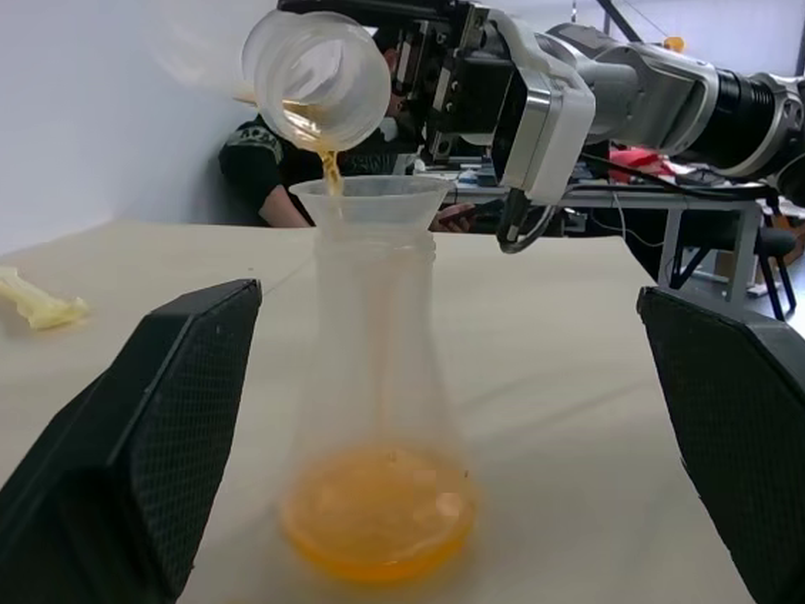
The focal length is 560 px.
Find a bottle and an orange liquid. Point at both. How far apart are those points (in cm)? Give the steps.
Bottle: pixel (314, 71), depth ≈ 22.3 cm
Orange liquid: pixel (376, 514), depth ≈ 24.4 cm
Gap in the image plane ≈ 19.1 cm
Depth gap = 24.4 − 22.3 = 2.1 cm
Total distance = √(gap in the image plane² + depth gap²) = √(19.1² + 2.1²) = 19.2 cm
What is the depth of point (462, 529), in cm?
23.7
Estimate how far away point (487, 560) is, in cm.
22.4
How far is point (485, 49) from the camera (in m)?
0.230
